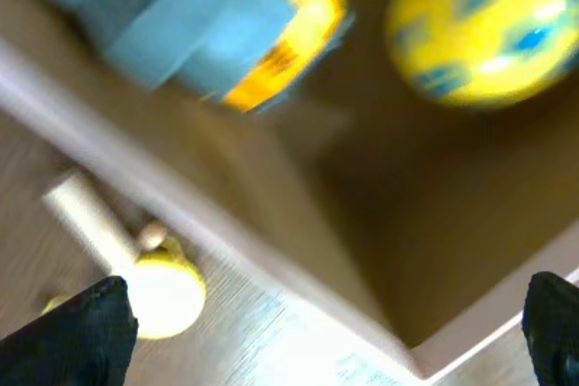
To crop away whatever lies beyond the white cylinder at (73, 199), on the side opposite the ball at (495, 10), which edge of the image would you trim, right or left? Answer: left
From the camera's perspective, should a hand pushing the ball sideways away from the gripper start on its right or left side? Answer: left
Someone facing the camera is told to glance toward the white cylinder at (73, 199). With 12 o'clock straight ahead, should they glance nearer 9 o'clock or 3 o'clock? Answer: 3 o'clock
